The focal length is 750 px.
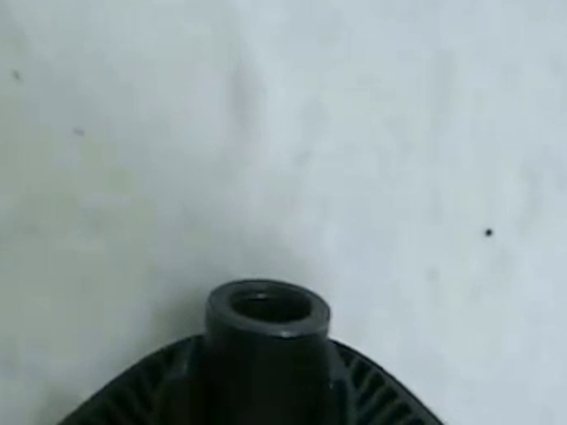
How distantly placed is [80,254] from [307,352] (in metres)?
0.05

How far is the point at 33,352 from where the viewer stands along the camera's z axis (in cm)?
13.5

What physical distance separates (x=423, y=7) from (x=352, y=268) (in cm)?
4.6

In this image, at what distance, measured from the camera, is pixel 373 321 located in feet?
0.46

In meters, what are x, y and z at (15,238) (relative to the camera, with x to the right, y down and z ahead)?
(-0.047, 0.005, 0.131)

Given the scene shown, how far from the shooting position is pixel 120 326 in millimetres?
135

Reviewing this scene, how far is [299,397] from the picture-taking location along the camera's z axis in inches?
4.59

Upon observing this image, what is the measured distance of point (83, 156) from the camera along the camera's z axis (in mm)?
129

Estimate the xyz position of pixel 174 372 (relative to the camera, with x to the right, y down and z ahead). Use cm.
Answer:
(-1.7, 2.5, 11.5)

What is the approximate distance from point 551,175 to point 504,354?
0.04 m

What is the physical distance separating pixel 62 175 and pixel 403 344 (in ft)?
0.23

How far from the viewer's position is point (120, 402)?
11.1 centimetres

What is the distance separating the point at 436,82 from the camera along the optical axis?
132 mm

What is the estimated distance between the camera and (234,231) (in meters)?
0.13

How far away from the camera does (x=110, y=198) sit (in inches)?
5.14

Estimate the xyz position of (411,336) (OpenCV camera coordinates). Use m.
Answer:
(0.024, 0.023, 0.140)

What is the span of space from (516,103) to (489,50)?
1.0 cm
